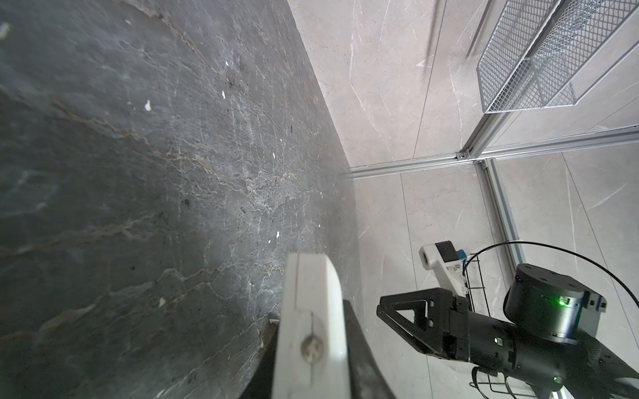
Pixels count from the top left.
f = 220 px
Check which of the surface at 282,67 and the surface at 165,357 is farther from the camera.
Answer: The surface at 282,67
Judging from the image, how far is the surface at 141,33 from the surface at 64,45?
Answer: 33 millimeters
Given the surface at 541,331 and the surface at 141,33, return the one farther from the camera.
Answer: The surface at 541,331
